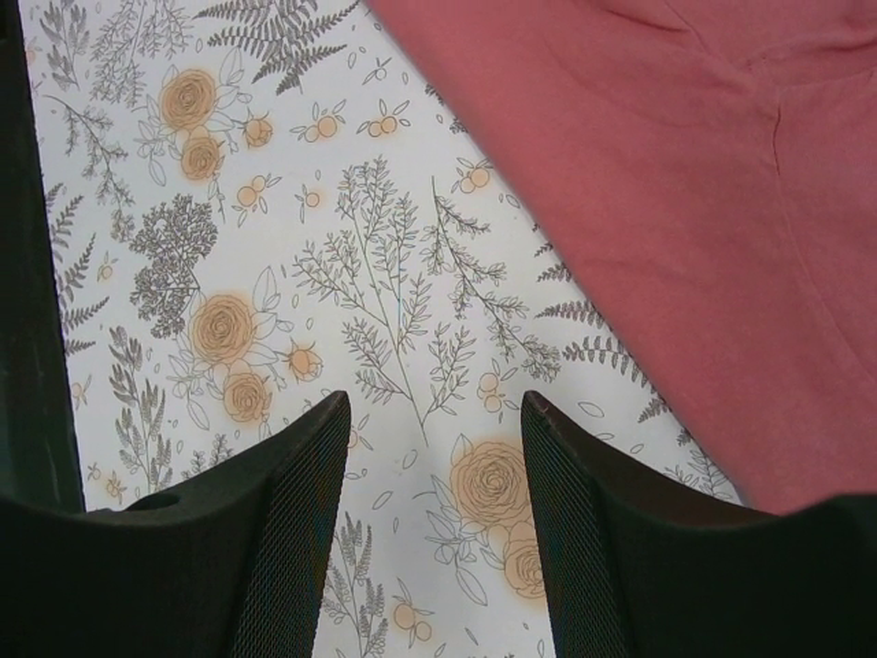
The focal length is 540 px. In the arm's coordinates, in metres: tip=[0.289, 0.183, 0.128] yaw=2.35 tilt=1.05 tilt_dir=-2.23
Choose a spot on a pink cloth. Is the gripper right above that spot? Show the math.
Pink cloth: at (687, 143)
Where the gripper would land: (489, 412)
Gap right in the image ≈ 0.095 m
Gap up in the image ≈ 0.124 m
Image right, in the arm's axes = (cos(yaw), sin(yaw)) = (cos(2.35), sin(2.35)) = (-0.703, 0.711)
Image up, in the arm's axes = (-sin(yaw), cos(yaw)) = (-0.711, -0.703)
Move = gap right × image right + gap up × image up = 0.095 × (-0.703, 0.711) + 0.124 × (-0.711, -0.703) = (-0.155, -0.020) m
New position = tip + move = (0.289, 0.183) + (-0.155, -0.020) = (0.134, 0.163) m
Length of the move = √((-0.155)² + (-0.020)²) = 0.156 m
Lined up (within 0.02 m)? 0.156 ≥ 0.02, so no
